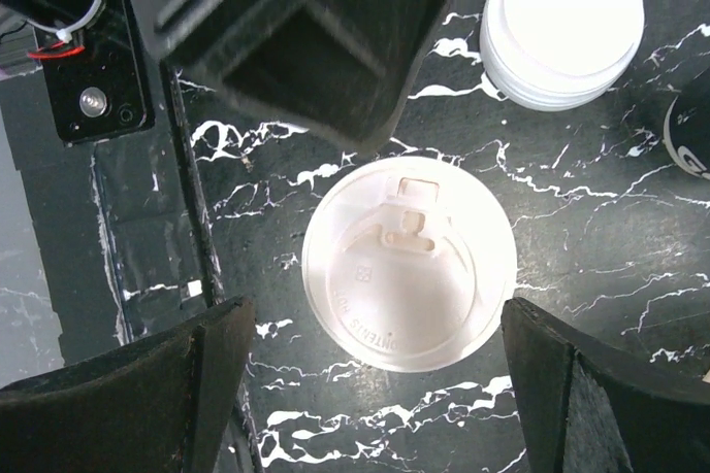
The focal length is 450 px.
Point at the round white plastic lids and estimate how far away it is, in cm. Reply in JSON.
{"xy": [561, 47], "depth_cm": 23.9}
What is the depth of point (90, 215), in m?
0.318
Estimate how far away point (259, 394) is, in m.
0.314
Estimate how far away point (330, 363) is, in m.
0.306
